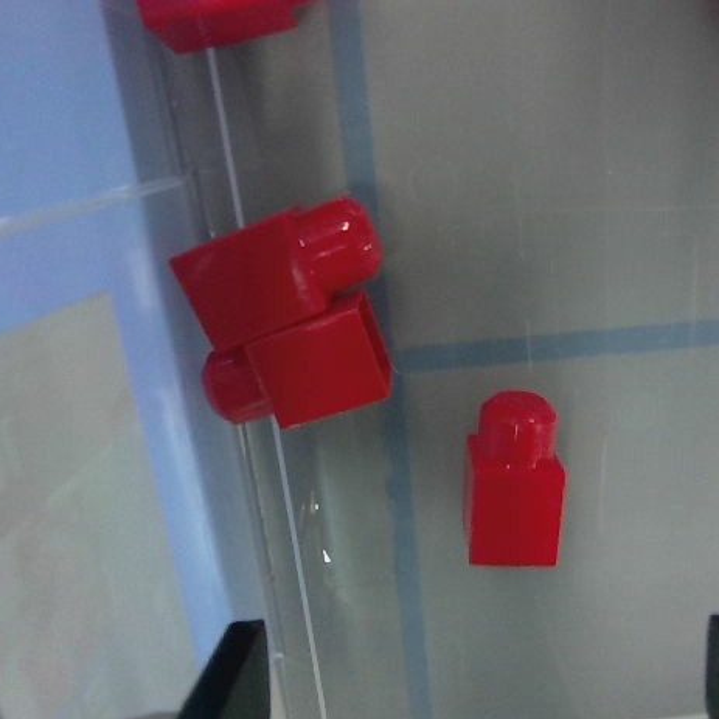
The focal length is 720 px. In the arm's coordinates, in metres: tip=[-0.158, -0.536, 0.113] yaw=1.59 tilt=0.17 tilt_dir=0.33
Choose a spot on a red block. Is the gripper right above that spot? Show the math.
Red block: pixel (513, 488)
Where the gripper would land: (444, 444)
Offset right in the picture ≈ 0.020 m
Offset up in the picture ≈ -0.001 m
Picture right, in the arm's axes = (cos(yaw), sin(yaw)) = (cos(1.59), sin(1.59)) = (-0.019, 1.000)
Picture up, in the arm's axes = (-sin(yaw), cos(yaw)) = (-1.000, -0.019)
Move = offset right × picture right + offset up × picture up = 0.020 × (-0.019, 1.000) + (-0.001) × (-1.000, -0.019) = (0.001, 0.020) m
Target = tip + move = (-0.158, -0.536) + (0.001, 0.020) = (-0.157, -0.516) m
Distance to move = √(0.001² + 0.020²) = 0.02002 m
Lined up (within 0.02 m)? 0.02002 ≥ 0.02, so no
